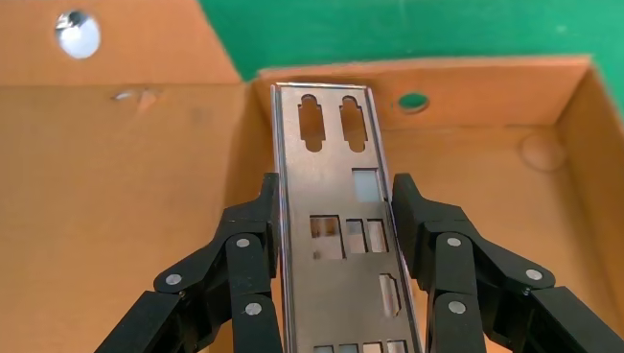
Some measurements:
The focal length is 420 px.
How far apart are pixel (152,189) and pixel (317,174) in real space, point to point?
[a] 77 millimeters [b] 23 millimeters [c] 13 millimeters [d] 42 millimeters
[a]
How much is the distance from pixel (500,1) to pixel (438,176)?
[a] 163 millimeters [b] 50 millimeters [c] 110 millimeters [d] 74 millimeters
[a]
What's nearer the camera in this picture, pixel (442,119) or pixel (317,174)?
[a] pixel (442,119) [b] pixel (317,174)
[b]
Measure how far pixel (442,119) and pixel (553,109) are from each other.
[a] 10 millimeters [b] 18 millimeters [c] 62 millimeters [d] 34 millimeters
[c]
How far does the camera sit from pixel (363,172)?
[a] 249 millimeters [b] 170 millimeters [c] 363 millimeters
[b]
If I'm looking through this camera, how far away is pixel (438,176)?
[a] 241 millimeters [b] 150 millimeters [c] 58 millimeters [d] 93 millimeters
[a]
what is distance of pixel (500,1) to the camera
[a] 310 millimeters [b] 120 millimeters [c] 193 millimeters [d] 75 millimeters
[a]
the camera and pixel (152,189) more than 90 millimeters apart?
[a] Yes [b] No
[a]
